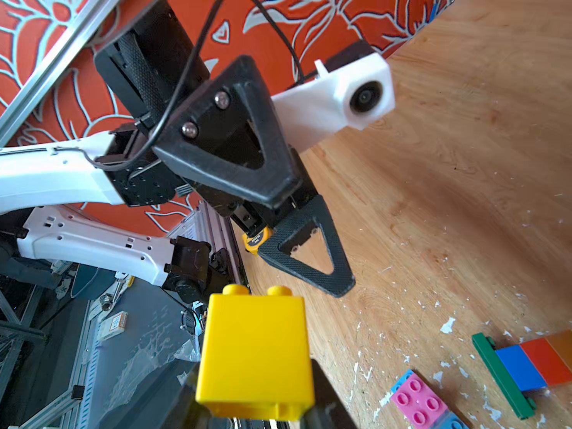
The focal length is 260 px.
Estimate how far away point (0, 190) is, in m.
0.274
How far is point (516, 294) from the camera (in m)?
0.279
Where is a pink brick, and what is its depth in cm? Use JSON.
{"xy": [421, 406], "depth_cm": 22.8}
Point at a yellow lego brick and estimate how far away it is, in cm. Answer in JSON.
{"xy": [254, 383], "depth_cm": 7.4}
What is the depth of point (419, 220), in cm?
37.7
